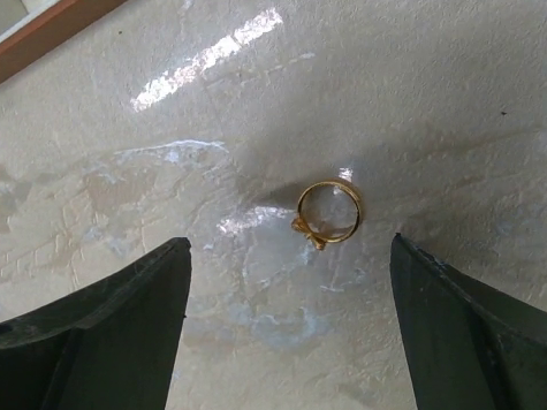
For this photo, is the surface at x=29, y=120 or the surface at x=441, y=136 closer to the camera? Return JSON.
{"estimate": "surface at x=441, y=136"}

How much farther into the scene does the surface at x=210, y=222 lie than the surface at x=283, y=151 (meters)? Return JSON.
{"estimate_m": 0.024}

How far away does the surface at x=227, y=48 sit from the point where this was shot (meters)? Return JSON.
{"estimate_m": 0.143}

